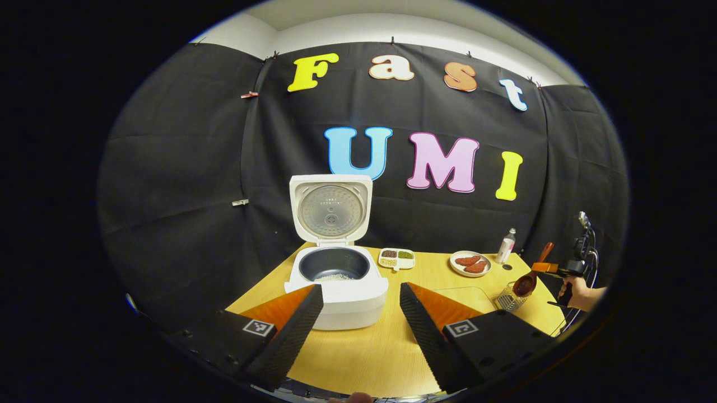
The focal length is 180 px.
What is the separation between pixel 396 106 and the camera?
2.394ft

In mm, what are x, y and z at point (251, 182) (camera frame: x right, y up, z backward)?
(-623, 150, -897)

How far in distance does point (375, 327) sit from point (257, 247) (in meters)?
0.894

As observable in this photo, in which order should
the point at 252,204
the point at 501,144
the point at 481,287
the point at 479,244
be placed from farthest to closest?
the point at 252,204, the point at 479,244, the point at 501,144, the point at 481,287

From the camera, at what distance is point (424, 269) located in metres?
0.658

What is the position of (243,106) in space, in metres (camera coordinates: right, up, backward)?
(-0.679, 0.659, -0.728)

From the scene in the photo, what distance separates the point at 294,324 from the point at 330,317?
31.4cm

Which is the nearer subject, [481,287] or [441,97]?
[481,287]

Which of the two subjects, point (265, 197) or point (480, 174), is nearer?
point (480, 174)

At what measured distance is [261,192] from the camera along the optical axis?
3.044 ft

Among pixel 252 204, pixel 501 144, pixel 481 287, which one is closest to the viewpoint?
pixel 481 287

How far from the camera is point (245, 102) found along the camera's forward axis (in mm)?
729

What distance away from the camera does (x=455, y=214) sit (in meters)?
0.792

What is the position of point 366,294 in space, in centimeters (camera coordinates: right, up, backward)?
(1.5, -20.5, -31.9)

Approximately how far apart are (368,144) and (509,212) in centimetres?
84.3

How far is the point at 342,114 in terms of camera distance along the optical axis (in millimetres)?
780

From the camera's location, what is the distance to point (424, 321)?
3.22 inches

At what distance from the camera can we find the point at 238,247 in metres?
0.852

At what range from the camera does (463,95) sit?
1.979ft

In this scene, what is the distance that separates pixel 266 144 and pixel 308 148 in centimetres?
26.0

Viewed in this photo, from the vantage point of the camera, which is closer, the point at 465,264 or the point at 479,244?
the point at 465,264

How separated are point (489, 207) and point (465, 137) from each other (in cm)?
40.9

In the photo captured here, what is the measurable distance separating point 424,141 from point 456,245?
0.622 m
